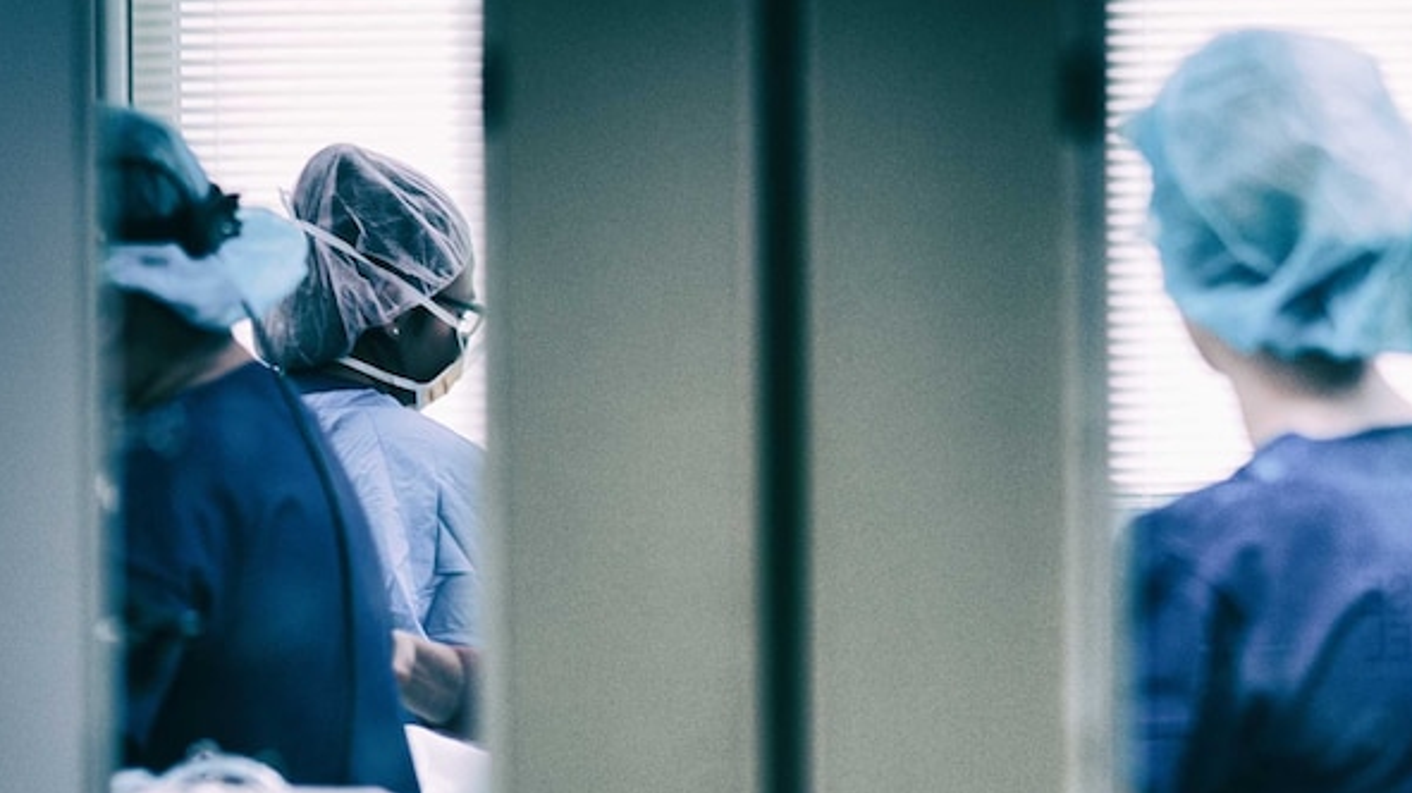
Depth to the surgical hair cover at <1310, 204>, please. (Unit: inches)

77 in.

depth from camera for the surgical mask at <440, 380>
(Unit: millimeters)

2510 mm.

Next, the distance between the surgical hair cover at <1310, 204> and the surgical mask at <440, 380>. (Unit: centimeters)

97 cm.

